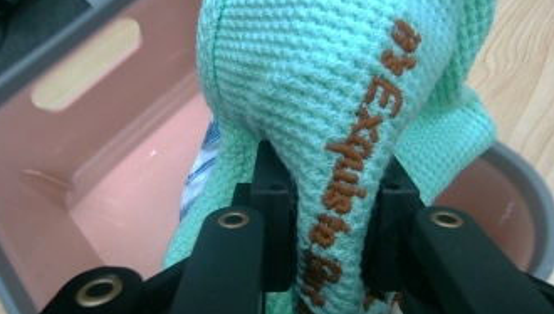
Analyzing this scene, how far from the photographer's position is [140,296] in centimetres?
6.2

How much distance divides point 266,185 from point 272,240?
1.3 centimetres

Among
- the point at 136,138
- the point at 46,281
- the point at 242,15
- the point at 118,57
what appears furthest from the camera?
the point at 136,138

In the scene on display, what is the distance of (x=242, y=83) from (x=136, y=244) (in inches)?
7.74

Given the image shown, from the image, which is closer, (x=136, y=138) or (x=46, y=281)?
(x=46, y=281)

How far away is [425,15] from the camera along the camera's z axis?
8.1cm

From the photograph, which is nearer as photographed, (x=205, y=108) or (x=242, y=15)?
(x=242, y=15)

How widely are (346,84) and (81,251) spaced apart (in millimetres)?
236

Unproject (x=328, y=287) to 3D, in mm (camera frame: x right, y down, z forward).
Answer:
(13, 32, 87)

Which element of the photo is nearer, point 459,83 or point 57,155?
point 459,83

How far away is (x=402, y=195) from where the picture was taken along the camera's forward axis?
0.08 meters

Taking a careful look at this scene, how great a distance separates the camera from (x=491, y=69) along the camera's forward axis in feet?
0.86

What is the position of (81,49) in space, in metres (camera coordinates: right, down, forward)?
(-0.125, -0.069, 0.242)

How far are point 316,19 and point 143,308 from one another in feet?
0.22

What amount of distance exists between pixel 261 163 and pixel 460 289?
55 mm

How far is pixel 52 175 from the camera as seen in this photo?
272 mm

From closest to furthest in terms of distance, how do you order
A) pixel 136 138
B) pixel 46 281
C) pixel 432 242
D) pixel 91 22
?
1. pixel 432 242
2. pixel 46 281
3. pixel 91 22
4. pixel 136 138

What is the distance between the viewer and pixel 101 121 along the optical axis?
0.28m

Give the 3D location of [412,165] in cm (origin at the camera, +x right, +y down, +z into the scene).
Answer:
(4.0, 0.3, 10.7)

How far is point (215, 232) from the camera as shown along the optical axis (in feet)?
0.24

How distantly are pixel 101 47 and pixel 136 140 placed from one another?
7.2 centimetres

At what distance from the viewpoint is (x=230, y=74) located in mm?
100

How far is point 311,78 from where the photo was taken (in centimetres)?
8.3
